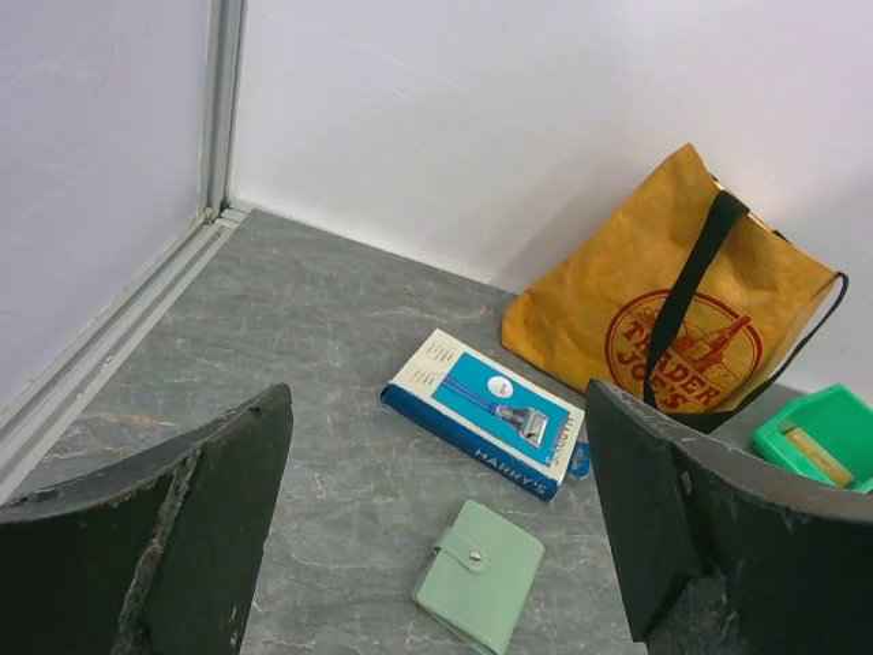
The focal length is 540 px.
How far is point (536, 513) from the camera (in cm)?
49.9
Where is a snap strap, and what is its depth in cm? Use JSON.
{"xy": [453, 542], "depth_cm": 42.7}
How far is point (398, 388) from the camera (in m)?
0.522
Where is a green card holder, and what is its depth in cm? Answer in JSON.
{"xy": [478, 580], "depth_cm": 41.7}
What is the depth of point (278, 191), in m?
0.751
